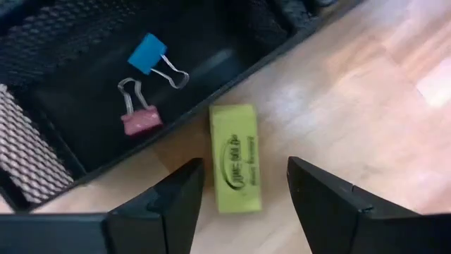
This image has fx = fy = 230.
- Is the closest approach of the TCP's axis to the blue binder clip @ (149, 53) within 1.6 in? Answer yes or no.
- no
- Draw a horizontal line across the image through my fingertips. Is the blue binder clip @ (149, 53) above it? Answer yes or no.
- yes
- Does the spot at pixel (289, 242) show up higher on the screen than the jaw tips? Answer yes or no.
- no
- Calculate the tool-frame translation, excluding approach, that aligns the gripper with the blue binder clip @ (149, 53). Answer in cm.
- left: 4.4 cm; up: 5.2 cm
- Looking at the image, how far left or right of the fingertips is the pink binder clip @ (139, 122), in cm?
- left: 4.9 cm
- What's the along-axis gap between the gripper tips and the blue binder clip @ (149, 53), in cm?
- 0.8 cm
